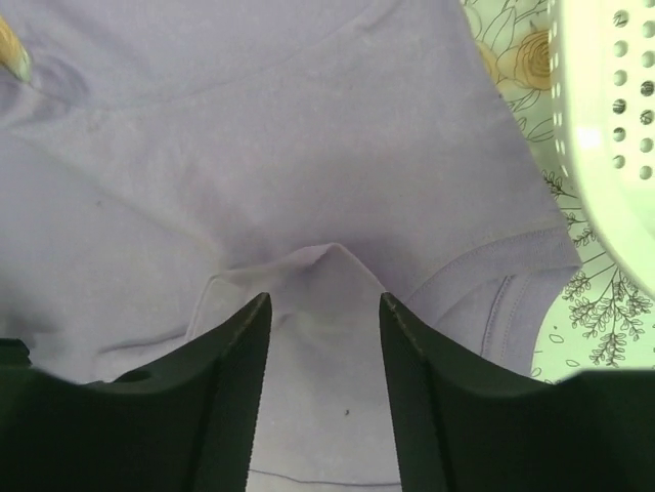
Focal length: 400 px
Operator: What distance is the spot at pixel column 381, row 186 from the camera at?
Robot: approximately 0.204 m
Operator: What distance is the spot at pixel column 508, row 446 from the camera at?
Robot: approximately 0.051 m
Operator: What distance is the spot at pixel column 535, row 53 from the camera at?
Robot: approximately 0.182 m
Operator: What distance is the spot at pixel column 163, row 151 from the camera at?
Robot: approximately 0.222 m
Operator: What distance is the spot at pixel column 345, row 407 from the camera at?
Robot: approximately 0.229 m
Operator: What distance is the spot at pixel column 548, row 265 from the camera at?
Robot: approximately 0.195 m
